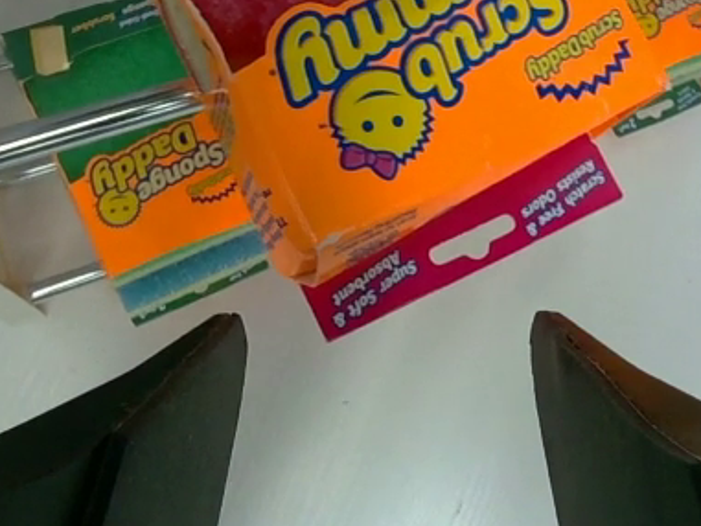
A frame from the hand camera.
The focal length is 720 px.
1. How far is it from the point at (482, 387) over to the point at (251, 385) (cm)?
13.0 centimeters.
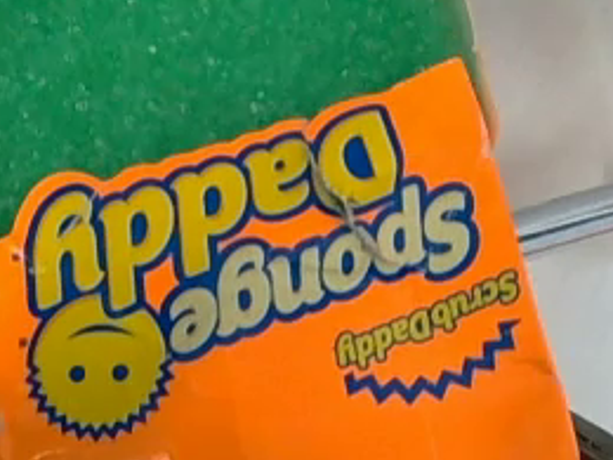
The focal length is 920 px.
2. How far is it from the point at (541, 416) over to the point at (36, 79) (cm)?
7.1 centimeters.
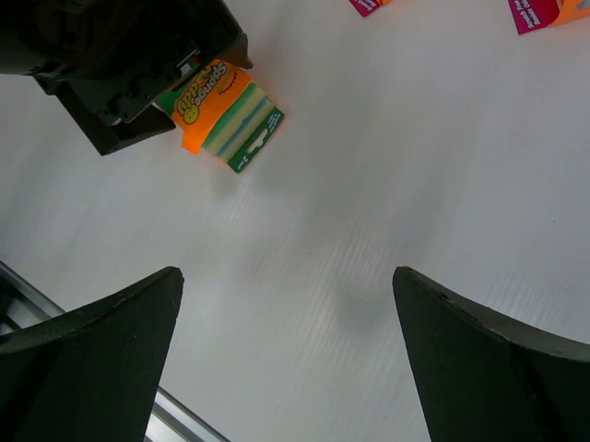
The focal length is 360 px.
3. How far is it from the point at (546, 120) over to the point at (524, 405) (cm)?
26.2 centimeters.
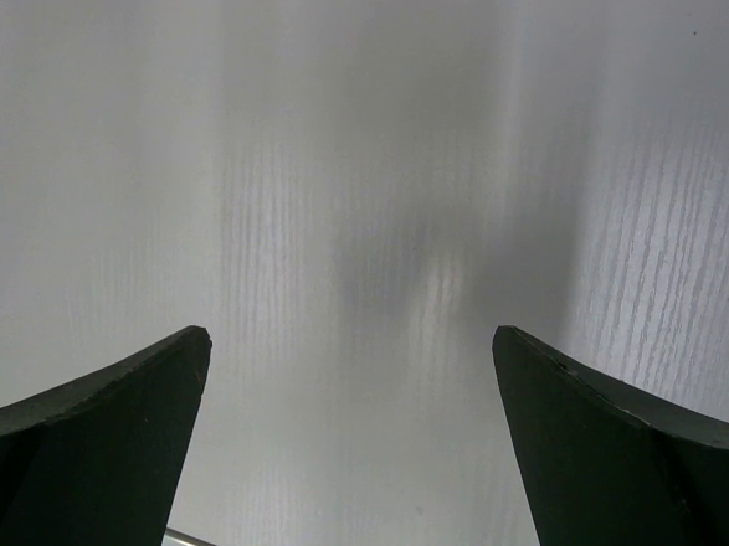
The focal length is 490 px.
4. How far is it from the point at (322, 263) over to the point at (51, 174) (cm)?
16.5 centimeters.
